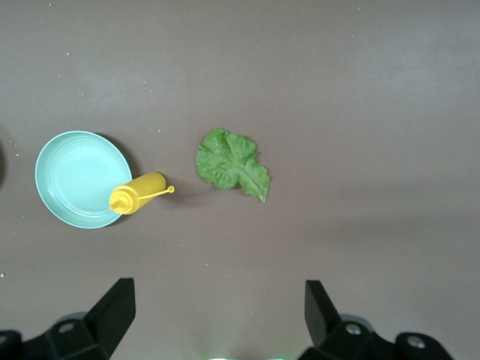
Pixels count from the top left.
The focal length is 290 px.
To drag the yellow squeeze bottle at column 132, row 195 toward the centre of the photo, which way should it be pulled, right or left?
1) right
2) left
1
Between the claim that the yellow squeeze bottle at column 132, row 195 is further left than the green lettuce leaf and the claim that the green lettuce leaf is further left than the yellow squeeze bottle at column 132, row 195, which is mistaken, the second claim or the first claim?
1) the second claim
2) the first claim
1
